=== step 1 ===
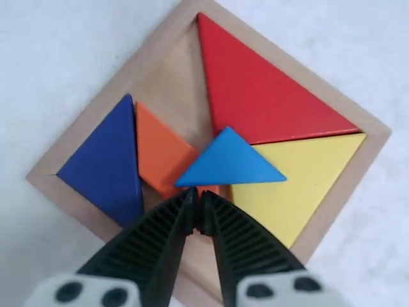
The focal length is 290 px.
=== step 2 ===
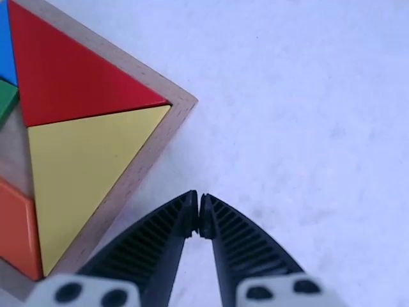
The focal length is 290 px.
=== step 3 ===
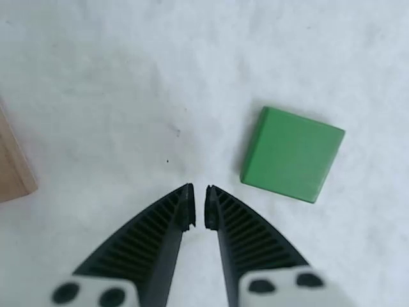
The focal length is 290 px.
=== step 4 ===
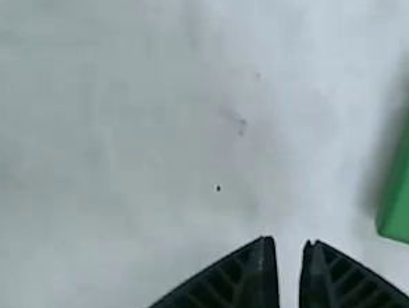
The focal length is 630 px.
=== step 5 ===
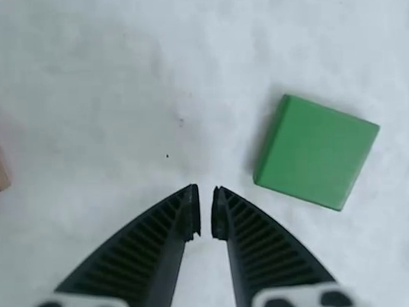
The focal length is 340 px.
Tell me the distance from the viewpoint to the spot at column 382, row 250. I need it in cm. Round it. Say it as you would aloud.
Fourteen centimetres.
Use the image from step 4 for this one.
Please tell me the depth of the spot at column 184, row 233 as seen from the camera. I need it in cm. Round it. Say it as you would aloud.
Fourteen centimetres.
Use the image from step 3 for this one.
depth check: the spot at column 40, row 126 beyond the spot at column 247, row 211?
Yes.
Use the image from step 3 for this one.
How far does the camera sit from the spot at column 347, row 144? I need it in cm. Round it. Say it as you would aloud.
Thirteen centimetres.
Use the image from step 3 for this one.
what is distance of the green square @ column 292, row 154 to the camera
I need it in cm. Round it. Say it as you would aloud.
Thirteen centimetres.
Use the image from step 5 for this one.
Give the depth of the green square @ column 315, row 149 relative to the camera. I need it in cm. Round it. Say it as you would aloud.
Thirteen centimetres.
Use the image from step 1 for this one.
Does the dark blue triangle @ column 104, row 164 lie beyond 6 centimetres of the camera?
Yes.
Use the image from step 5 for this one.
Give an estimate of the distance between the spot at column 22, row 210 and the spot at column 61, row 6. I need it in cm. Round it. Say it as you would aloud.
Eight centimetres.
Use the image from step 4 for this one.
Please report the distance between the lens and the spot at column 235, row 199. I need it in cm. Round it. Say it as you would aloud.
Fourteen centimetres.
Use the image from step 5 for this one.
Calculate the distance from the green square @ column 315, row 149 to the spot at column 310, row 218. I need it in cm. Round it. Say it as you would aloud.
Three centimetres.
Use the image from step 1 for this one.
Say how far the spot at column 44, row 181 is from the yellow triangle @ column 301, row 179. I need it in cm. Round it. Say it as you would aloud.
Twelve centimetres.
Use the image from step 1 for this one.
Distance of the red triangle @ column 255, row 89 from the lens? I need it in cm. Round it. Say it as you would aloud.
Fourteen centimetres.
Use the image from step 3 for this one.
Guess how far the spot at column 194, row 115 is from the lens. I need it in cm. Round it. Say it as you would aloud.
Thirteen centimetres.
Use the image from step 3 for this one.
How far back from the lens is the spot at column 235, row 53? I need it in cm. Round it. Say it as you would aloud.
Twelve centimetres.
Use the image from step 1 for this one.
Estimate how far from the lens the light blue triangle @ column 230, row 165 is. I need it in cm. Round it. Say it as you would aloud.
Thirteen centimetres.
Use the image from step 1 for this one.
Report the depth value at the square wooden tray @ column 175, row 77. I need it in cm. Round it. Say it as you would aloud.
Fourteen centimetres.
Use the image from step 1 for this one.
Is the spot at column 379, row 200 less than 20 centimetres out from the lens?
Yes.
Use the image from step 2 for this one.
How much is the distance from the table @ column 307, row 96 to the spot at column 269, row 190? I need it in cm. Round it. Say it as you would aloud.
Six centimetres.
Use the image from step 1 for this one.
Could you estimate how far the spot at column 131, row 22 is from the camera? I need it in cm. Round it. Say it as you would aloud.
Fifteen centimetres.
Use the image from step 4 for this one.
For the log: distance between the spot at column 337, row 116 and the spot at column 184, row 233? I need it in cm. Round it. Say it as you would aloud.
Four centimetres.
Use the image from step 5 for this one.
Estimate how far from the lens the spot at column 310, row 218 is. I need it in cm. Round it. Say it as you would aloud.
Fourteen centimetres.
